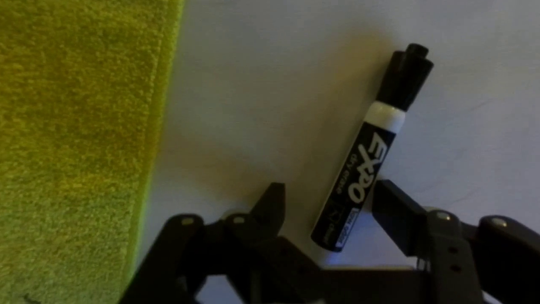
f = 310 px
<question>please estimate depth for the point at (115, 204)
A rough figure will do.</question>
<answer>~16 cm.</answer>
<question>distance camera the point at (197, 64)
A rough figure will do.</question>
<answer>~14 cm.</answer>
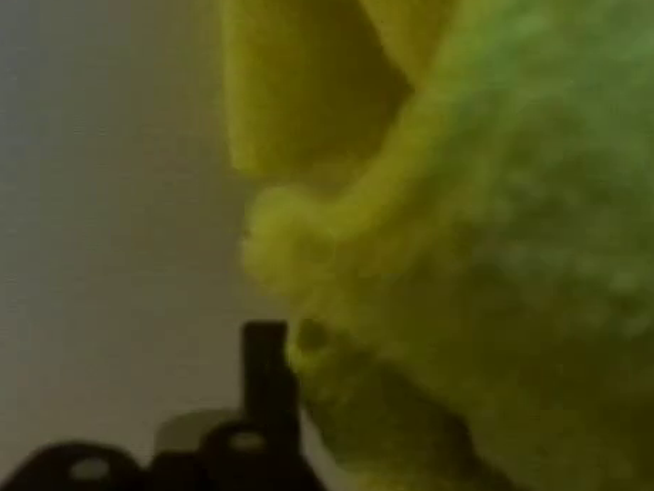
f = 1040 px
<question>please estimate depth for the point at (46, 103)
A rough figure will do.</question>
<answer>~17 cm.</answer>
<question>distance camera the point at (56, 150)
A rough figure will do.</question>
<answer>~17 cm.</answer>
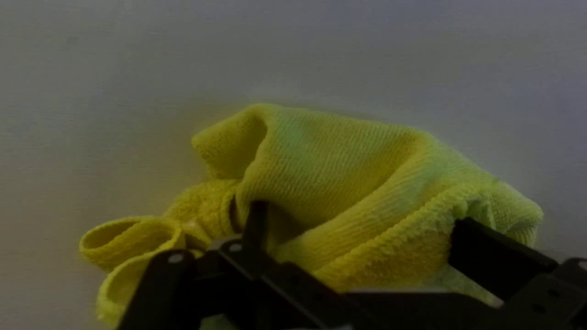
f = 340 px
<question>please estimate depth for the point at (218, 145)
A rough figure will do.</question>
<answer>~16 cm.</answer>
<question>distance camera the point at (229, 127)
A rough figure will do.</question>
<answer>~16 cm.</answer>
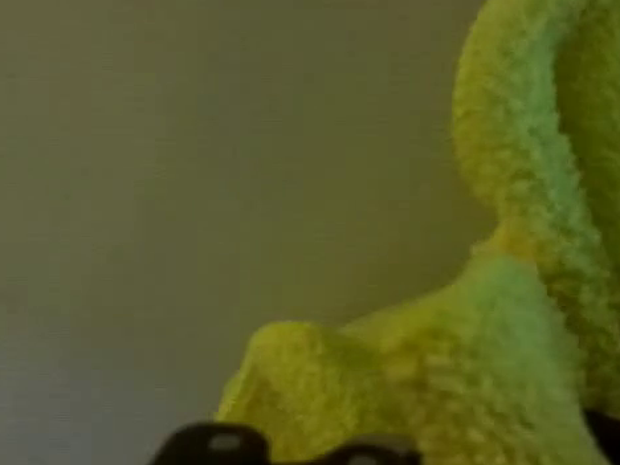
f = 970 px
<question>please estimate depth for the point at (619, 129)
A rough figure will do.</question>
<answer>~14 cm.</answer>
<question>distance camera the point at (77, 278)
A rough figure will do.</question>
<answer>~30 cm.</answer>
